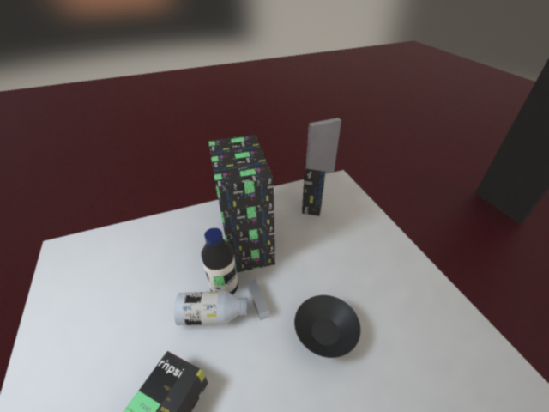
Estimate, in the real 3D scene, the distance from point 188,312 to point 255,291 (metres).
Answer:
Around 0.126 m
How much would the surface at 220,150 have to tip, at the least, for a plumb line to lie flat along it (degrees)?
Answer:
Around 90°
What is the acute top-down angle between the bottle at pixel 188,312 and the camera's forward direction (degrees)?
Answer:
Around 89°
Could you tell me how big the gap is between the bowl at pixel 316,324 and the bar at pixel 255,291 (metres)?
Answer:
Around 0.048 m
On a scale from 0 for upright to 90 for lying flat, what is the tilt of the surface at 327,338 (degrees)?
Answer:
Around 90°
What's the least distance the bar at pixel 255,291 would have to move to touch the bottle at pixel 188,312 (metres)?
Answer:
Around 0.011 m
